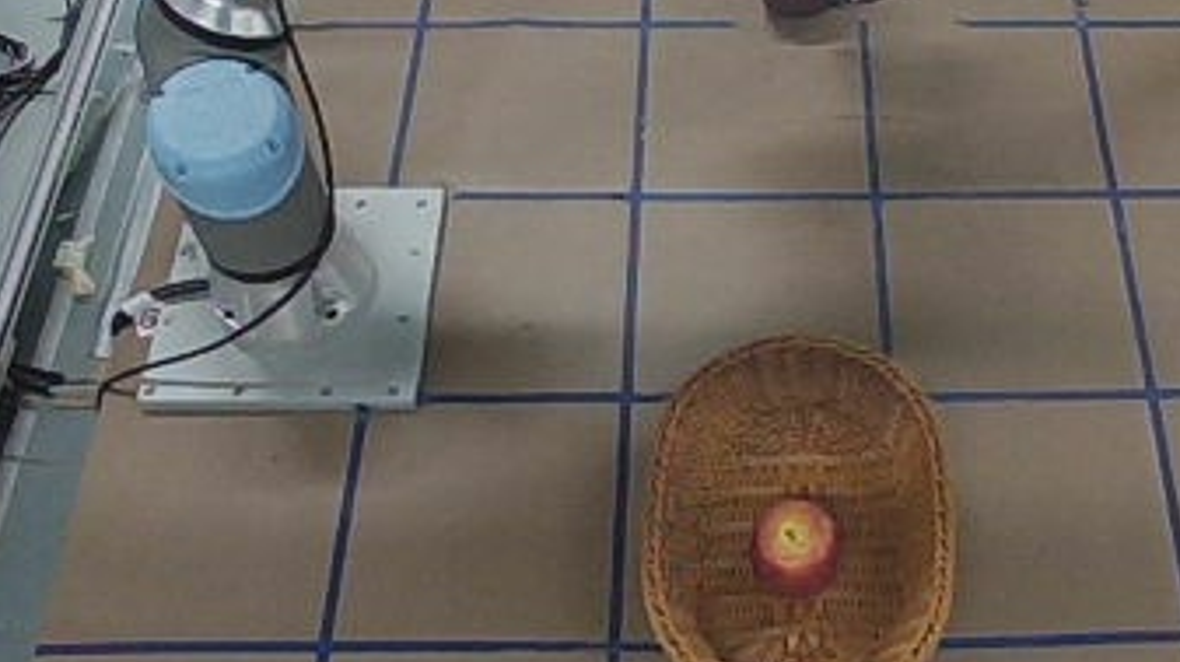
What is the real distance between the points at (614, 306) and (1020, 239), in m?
0.403
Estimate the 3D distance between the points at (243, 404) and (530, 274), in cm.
29.1
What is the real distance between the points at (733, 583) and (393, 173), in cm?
58.1
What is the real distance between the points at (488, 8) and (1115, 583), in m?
0.923
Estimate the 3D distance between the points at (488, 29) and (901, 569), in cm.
78.0
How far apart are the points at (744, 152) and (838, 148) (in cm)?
9.8
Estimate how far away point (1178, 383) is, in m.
1.185
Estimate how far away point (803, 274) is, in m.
1.252
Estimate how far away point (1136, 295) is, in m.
1.232
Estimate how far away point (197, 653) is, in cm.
106.1
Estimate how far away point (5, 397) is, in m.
2.022
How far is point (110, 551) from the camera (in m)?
1.110
